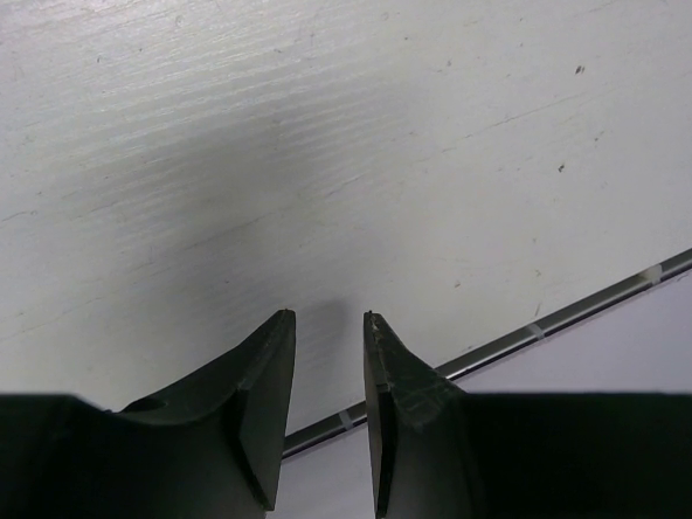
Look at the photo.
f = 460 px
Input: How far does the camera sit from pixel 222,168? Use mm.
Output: 141 millimetres
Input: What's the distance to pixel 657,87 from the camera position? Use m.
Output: 0.176 metres
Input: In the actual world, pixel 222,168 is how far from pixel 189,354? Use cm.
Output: 6.8 centimetres
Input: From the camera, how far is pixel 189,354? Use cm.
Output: 16.3 centimetres
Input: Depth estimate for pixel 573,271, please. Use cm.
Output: 20.2 centimetres
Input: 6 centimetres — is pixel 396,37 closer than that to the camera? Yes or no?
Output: no
